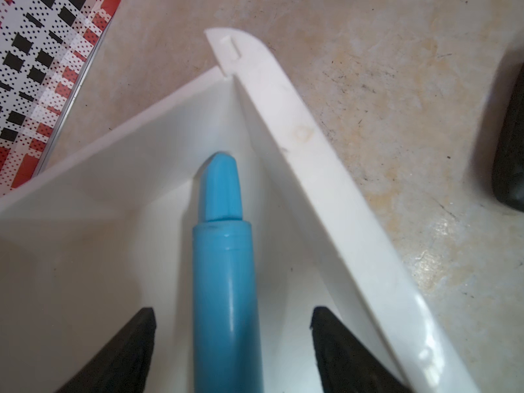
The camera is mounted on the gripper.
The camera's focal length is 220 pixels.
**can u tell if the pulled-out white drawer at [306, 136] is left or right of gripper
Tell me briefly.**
From what I can see, right.

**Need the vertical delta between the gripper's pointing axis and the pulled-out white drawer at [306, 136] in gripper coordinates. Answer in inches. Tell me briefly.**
A correction of 2.8 inches up.

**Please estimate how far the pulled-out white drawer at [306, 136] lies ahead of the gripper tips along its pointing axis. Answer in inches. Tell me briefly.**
Roughly 0.4 inches ahead of the tips.

